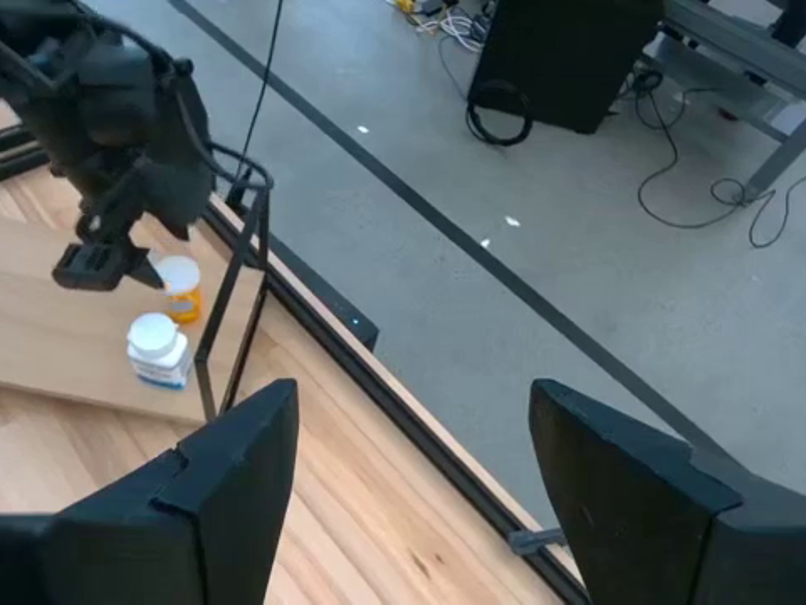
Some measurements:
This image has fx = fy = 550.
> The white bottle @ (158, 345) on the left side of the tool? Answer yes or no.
yes
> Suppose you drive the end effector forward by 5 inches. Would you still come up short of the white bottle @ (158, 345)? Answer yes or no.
yes
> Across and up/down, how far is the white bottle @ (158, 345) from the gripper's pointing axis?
left by 7.8 inches, down by 5.9 inches
